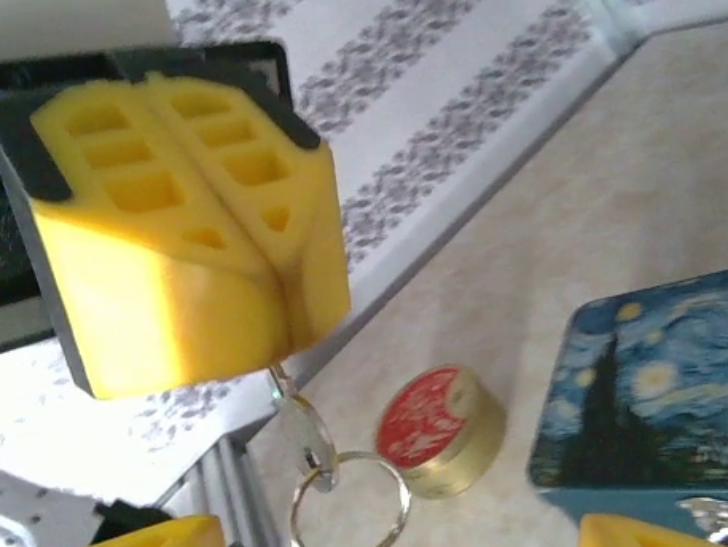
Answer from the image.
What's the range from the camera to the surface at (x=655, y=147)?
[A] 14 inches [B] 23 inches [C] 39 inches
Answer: [B] 23 inches
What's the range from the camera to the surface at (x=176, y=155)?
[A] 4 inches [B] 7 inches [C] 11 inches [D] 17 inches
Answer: [A] 4 inches
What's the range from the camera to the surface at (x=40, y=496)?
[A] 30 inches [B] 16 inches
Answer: [B] 16 inches
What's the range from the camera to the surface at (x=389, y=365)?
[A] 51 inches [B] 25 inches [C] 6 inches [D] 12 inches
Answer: [B] 25 inches
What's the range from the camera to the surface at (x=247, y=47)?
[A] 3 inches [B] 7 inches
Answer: [B] 7 inches
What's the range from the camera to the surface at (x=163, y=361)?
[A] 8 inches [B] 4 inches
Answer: [B] 4 inches
